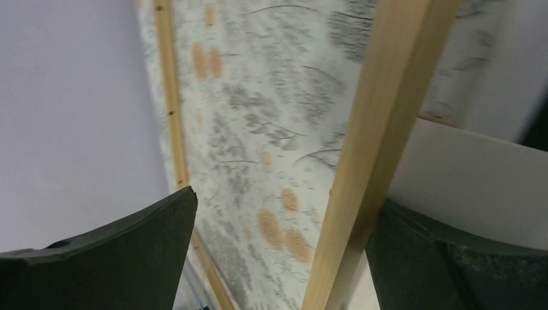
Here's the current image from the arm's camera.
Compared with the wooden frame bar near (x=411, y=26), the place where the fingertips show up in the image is lower.
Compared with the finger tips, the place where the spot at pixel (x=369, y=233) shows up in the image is lower.
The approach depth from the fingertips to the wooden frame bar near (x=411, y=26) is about 12 millimetres.
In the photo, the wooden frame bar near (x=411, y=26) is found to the right of the gripper.
